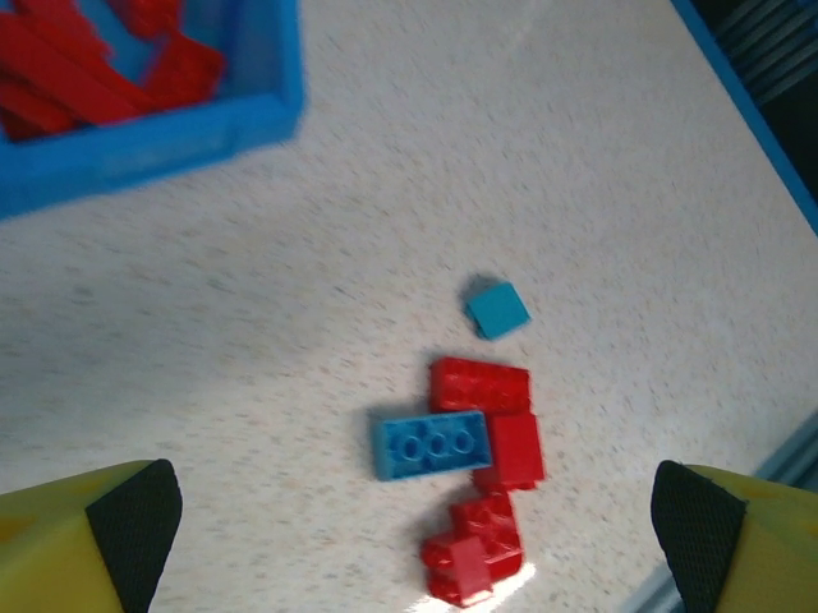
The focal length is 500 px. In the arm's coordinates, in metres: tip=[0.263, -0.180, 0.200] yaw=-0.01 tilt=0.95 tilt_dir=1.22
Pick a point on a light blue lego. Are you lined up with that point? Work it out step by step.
Light blue lego: at (447, 441)
Going straight down, the gripper lands at: (261, 503)
Offset right in the picture ~ 0.098 m
Offset up in the picture ~ 0.035 m
Picture right, in the arm's axes = (cos(yaw), sin(yaw)) = (cos(-0.01), sin(-0.01)) = (1.000, -0.010)
Picture up, in the arm's axes = (-sin(yaw), cos(yaw)) = (0.010, 1.000)
Move = offset right * picture right + offset up * picture up = 0.098 * (1.000, -0.010) + 0.035 * (0.010, 1.000) = (0.098, 0.034) m
Goal = tip + move = (0.263, -0.180) + (0.098, 0.034) = (0.361, -0.146) m
Length of the move = sqrt(0.098**2 + 0.034**2) = 0.104 m
Lined up (within 0.02 m)? 0.104 >= 0.02, so no
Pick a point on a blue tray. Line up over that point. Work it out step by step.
Blue tray: at (253, 111)
Going straight down, the gripper lands at: (261, 503)
Offset right in the picture ~ -0.036 m
Offset up in the picture ~ 0.191 m
Picture right, in the arm's axes = (cos(yaw), sin(yaw)) = (cos(-0.01), sin(-0.01)) = (1.000, -0.010)
Picture up, in the arm's axes = (-sin(yaw), cos(yaw)) = (0.010, 1.000)
Move = offset right * picture right + offset up * picture up = -0.036 * (1.000, -0.010) + 0.191 * (0.010, 1.000) = (-0.034, 0.191) m
Goal = tip + move = (0.263, -0.180) + (-0.034, 0.191) = (0.229, 0.011) m
Length of the move = sqrt((-0.034)**2 + 0.191**2) = 0.194 m
Lined up to begin with (within 0.02 m)? 0.194 >= 0.02, so no
